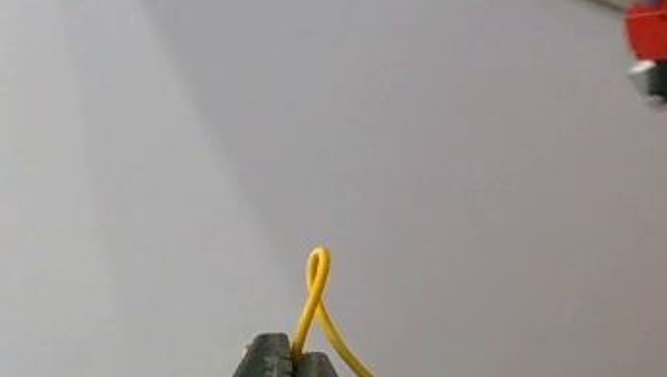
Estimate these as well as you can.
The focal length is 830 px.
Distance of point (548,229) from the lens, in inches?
31.9 inches
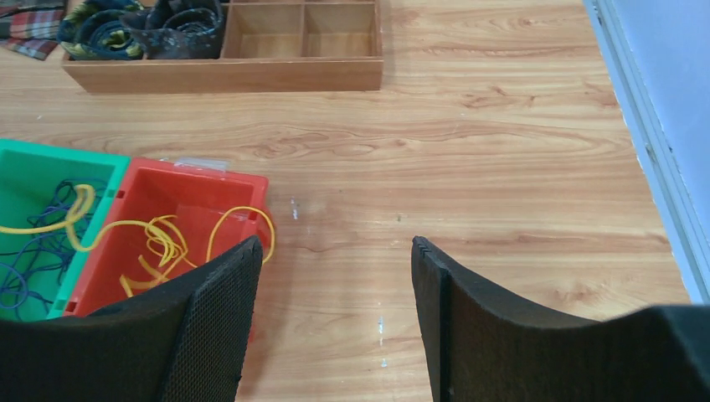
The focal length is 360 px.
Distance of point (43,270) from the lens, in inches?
13.4 inches
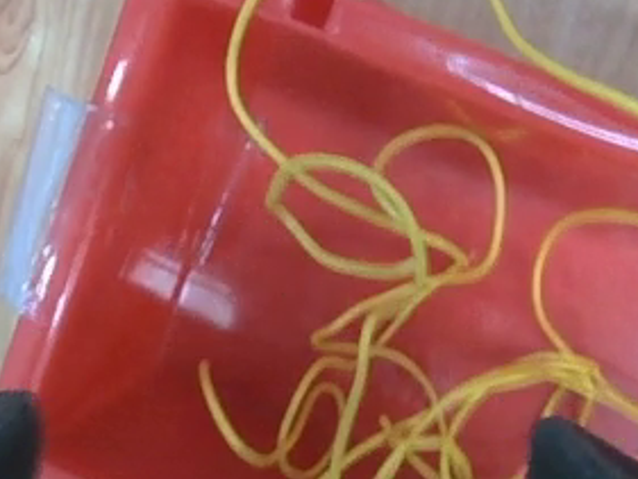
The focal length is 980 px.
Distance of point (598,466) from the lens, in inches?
4.7 inches
